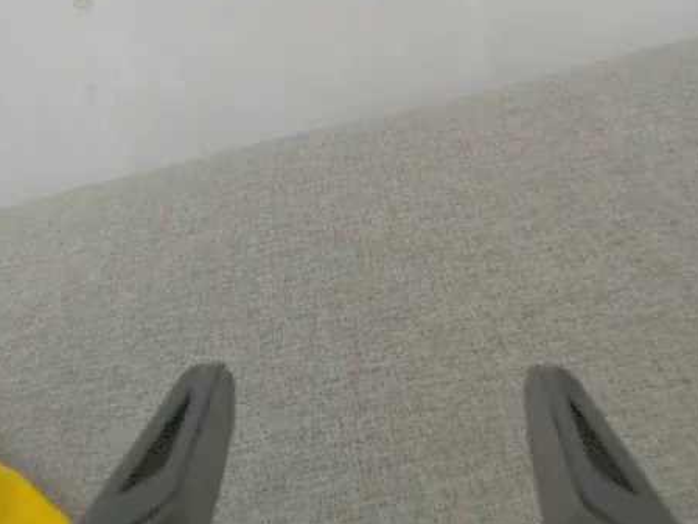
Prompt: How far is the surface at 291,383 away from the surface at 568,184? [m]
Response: Around 0.120 m.

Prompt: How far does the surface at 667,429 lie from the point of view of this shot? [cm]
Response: It's about 17.4 cm away.

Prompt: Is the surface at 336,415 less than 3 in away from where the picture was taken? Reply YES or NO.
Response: NO.

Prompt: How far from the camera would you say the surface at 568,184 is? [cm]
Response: The surface at 568,184 sits about 26.2 cm away.

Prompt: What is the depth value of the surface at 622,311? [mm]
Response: Somewhere near 207 mm.

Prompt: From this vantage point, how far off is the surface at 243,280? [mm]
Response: I'd say 254 mm.

